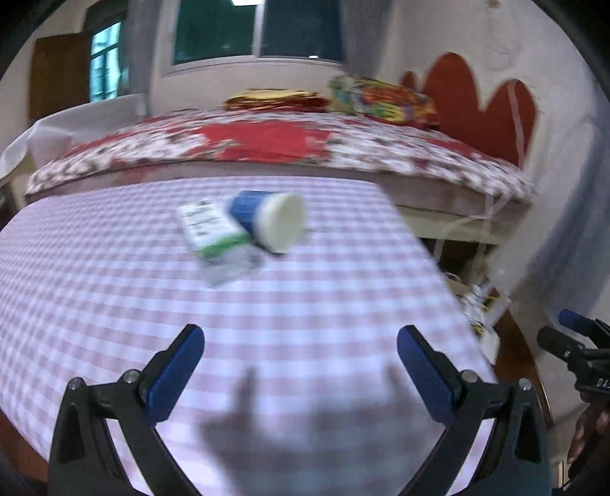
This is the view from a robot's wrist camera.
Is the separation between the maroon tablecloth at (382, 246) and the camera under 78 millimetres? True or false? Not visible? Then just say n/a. n/a
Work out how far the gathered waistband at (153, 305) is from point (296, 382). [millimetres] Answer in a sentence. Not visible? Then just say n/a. n/a
Tell me if point (334, 177) is beyond 790 millimetres from the camera. True or false? False
What depth would a depth sensor at the camera report for point (374, 150), in millimetres? Answer in a sentence. I'd estimate 473 millimetres.
How far do you reckon point (417, 295) is from the checked tablecloth at (114, 305), in millimetres? Tell me briefly. Not visible? Then just say n/a. Close to 326 millimetres.
